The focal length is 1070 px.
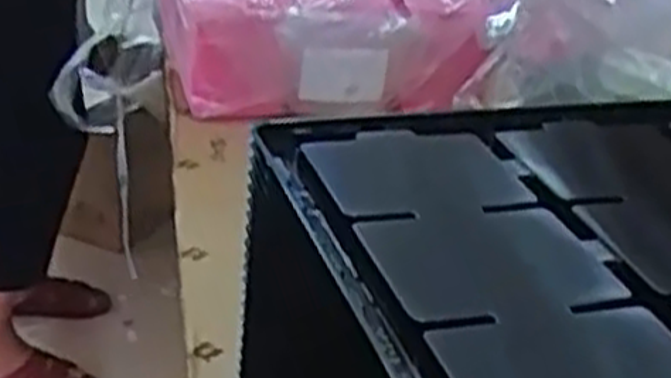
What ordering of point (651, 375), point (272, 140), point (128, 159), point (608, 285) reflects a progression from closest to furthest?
point (651, 375), point (608, 285), point (272, 140), point (128, 159)

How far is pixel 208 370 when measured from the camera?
0.69 meters

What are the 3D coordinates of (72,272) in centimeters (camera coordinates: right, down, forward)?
(-56.2, 17.9, 229.5)

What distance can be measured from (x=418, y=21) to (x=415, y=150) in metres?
0.53

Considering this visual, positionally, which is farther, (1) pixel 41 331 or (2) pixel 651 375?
(1) pixel 41 331

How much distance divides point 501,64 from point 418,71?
10.4 cm

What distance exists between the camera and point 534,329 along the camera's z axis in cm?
39.5

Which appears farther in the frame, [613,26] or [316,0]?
[613,26]

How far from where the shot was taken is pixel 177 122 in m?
1.05

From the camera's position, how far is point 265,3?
108.1cm

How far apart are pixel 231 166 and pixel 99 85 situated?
3.675 feet

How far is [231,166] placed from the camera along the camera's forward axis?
0.96 metres

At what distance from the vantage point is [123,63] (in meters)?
1.86

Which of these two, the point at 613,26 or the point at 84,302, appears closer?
the point at 613,26

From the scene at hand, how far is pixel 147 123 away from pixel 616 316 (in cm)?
143.1

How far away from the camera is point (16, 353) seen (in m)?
1.82

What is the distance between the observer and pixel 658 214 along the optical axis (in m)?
0.50

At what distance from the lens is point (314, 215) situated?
0.47 metres

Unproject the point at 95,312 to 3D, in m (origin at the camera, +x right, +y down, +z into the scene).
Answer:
(-0.445, 0.228, 1.986)

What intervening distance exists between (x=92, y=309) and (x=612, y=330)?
1.69 metres

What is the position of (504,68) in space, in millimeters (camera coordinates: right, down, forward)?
(159, -113, 999)

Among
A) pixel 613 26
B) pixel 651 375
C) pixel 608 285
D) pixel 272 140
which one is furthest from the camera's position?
pixel 613 26

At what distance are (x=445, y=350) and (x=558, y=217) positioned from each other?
12.3 centimetres
